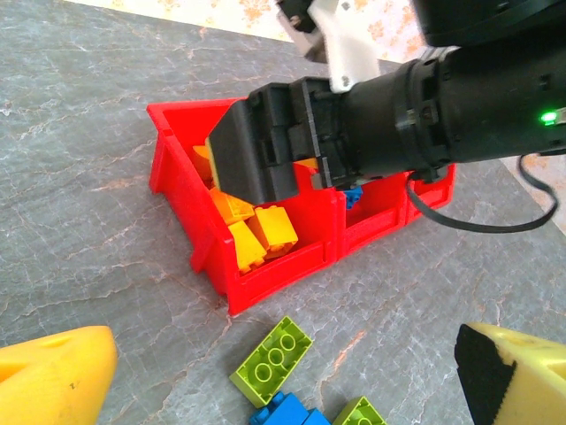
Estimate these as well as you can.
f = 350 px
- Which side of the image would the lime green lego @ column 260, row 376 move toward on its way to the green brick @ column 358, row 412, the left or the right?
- right
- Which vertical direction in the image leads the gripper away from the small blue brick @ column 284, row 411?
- up
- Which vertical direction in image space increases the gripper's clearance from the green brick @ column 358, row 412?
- up
